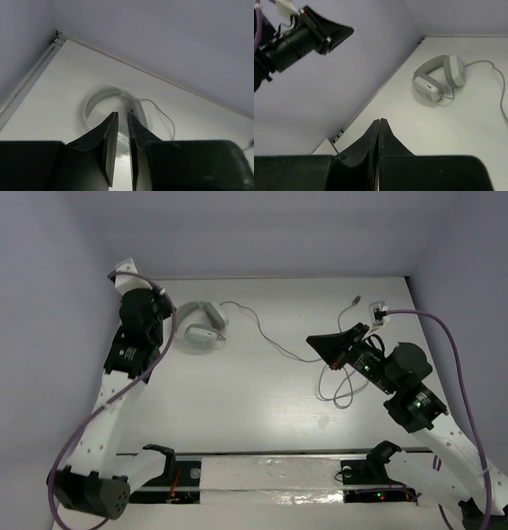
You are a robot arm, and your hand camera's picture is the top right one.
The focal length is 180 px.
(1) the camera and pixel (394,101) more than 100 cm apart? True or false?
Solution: false
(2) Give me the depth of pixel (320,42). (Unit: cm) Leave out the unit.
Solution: 37.6
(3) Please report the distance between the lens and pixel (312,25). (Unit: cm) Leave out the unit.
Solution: 36.3
